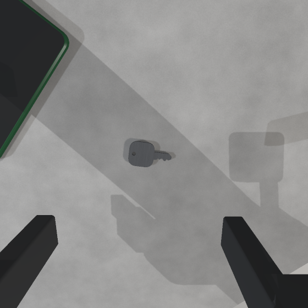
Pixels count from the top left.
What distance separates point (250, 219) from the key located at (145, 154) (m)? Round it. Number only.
0.14
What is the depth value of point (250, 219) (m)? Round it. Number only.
0.25
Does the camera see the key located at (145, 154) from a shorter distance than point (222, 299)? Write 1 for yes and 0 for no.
1
